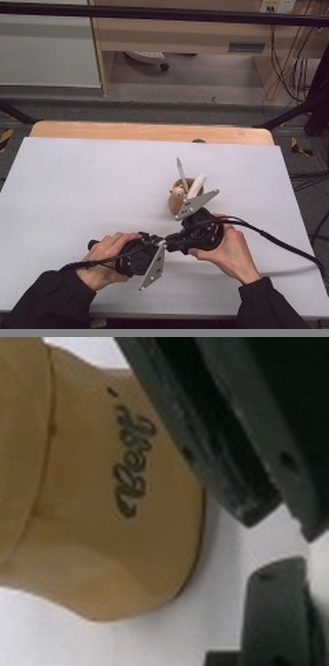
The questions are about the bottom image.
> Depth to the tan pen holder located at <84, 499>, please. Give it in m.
Around 0.202 m.
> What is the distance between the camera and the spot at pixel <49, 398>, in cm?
Around 20.2 cm.
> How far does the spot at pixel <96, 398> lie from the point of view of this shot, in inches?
Around 8.3 in.
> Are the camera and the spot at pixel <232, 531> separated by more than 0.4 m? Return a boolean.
False
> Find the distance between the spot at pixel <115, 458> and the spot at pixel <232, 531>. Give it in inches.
Around 1.7 in.
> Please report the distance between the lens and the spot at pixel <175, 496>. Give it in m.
Around 0.219 m.
